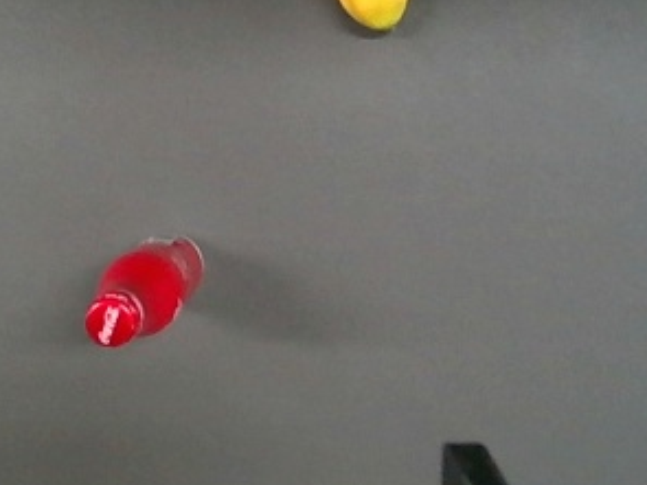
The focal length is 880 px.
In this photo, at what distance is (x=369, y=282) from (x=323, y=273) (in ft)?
0.112

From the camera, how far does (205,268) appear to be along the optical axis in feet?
2.121

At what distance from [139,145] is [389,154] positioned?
7.22 inches

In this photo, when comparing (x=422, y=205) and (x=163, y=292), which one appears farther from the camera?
(x=422, y=205)

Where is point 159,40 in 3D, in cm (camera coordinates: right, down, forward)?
(-12.0, -14.8, 62.1)

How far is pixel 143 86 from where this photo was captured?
0.626m

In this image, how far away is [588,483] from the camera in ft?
2.233

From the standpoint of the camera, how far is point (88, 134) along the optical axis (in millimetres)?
631

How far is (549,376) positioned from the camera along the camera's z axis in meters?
0.664

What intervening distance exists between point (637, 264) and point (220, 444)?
330mm

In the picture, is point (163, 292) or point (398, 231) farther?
point (398, 231)

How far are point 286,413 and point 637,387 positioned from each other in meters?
0.253

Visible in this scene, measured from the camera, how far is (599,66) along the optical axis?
24.80 inches

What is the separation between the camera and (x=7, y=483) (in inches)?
26.54

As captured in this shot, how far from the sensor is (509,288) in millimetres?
652

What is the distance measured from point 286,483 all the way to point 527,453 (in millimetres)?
179

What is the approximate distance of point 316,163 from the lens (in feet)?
2.086

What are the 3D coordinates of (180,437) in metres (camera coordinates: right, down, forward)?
(-0.108, 0.147, 0.664)

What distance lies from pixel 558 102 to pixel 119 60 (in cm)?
31.8

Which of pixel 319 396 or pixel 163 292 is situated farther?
pixel 319 396

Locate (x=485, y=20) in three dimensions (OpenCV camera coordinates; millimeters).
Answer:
(116, -159, 624)
